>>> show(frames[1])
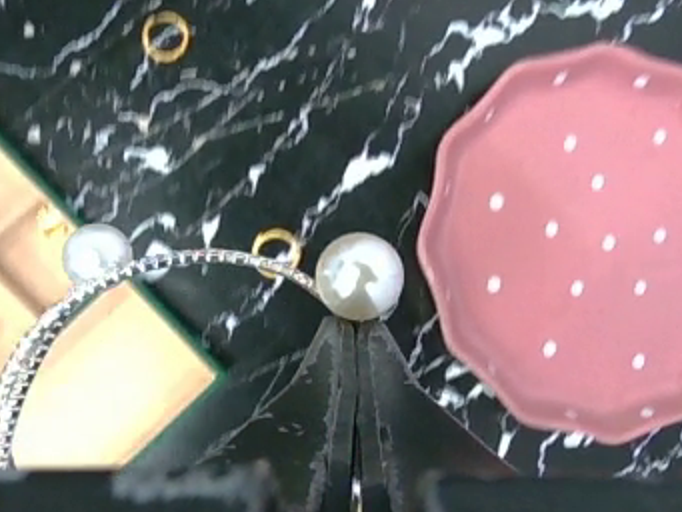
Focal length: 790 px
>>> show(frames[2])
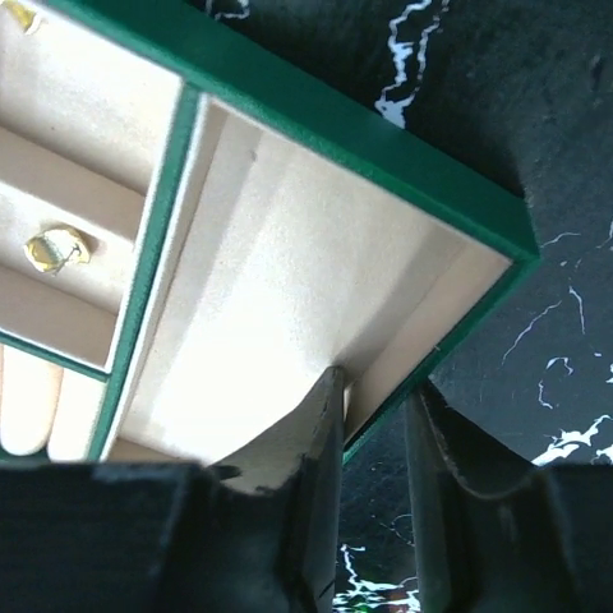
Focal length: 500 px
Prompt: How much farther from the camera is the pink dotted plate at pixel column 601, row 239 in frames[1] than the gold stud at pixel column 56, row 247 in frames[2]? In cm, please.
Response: 28.2 cm

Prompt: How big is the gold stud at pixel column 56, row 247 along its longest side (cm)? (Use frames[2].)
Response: 1.4 cm

